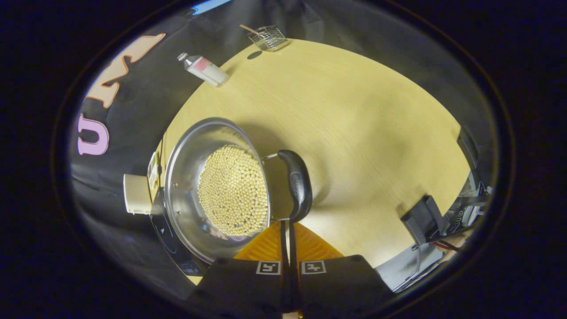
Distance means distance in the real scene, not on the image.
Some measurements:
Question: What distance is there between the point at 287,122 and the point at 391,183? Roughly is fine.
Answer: 7 in.

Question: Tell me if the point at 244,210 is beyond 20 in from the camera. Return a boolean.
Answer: False

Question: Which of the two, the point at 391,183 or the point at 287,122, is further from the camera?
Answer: The point at 287,122.

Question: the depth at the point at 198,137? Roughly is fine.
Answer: 9 in.

